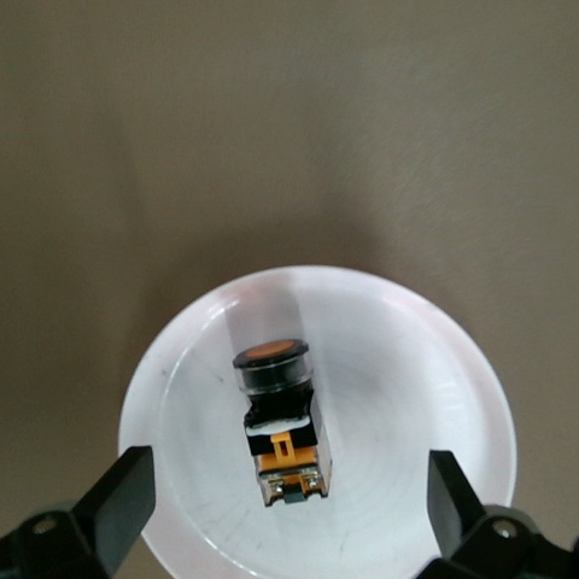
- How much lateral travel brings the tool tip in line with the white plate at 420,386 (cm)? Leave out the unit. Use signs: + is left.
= -5.5
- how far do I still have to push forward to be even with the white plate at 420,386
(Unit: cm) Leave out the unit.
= 5.6
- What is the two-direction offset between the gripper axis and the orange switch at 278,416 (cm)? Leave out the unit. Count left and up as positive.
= [0.8, 0.8]
